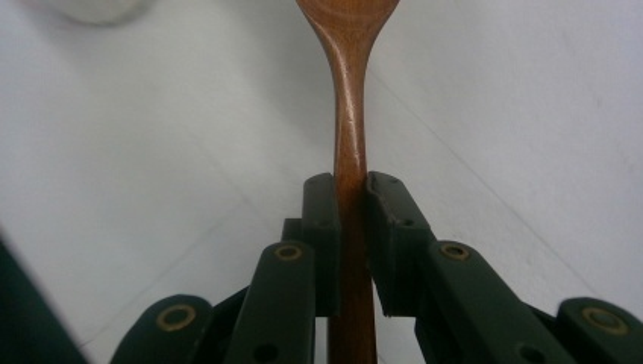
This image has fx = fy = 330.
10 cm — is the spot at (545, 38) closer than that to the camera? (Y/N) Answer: N
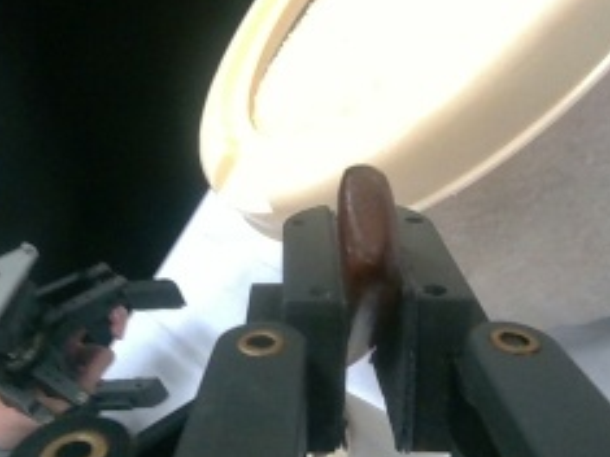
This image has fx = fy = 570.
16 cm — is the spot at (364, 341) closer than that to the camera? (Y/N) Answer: Y
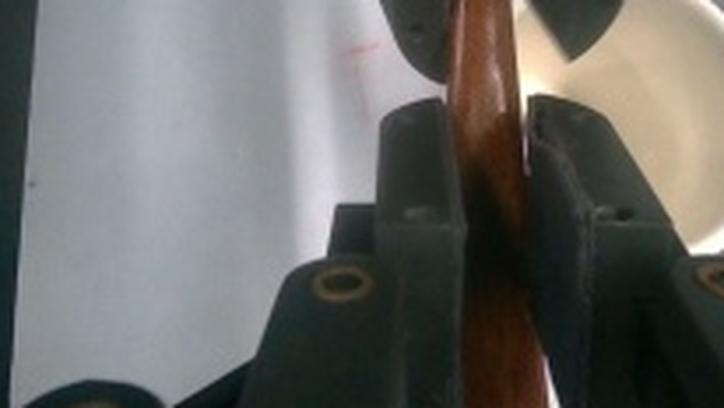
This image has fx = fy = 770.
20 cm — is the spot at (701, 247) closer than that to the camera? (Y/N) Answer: Y
